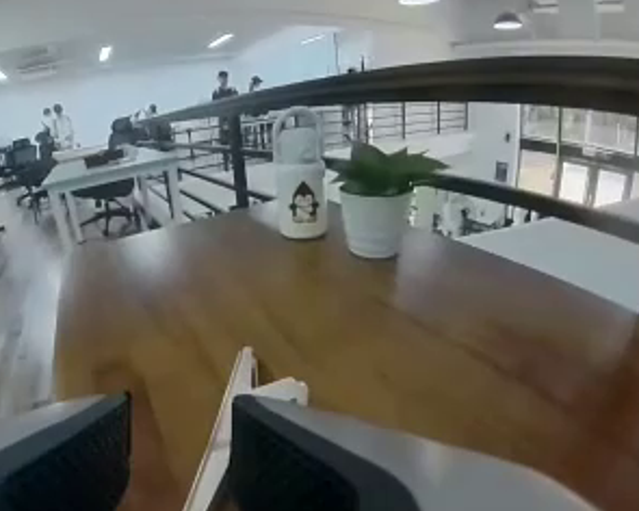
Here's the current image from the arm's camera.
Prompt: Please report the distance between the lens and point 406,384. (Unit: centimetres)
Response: 28.8 cm

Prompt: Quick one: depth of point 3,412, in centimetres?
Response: 81.6 cm

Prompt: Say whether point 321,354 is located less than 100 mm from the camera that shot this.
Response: no

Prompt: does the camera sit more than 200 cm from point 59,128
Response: yes

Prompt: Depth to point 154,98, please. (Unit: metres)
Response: 3.662 m

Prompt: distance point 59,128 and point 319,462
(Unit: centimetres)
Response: 454.5 cm

